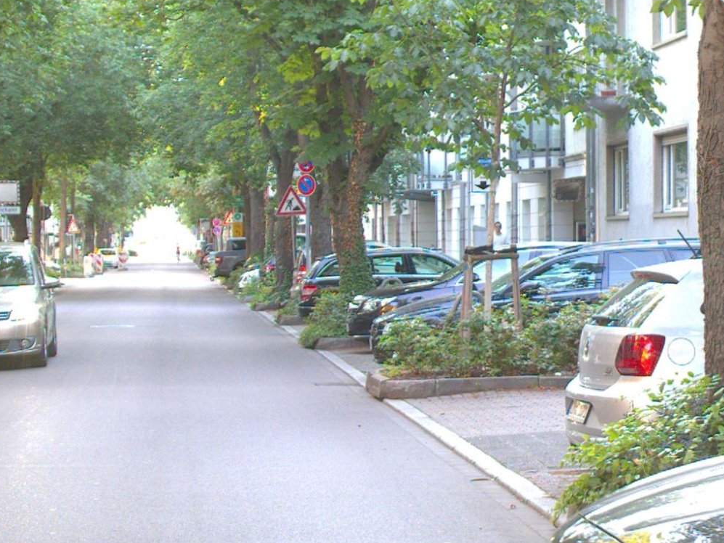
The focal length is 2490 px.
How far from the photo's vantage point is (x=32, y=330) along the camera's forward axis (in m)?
31.9

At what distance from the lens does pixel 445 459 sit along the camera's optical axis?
60.3 feet

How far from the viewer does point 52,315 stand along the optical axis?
32273 millimetres

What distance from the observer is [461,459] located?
1840cm

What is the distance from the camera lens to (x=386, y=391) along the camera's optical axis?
27.0 meters

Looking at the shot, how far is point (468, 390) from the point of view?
24944 millimetres

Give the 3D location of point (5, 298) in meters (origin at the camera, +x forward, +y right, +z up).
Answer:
(31.84, -4.53, -0.35)

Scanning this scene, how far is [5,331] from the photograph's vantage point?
3190 centimetres

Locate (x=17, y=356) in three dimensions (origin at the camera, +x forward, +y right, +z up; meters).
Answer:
(34.60, -4.76, -1.17)

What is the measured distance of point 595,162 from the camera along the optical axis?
5451 centimetres

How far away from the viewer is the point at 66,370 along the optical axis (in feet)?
101
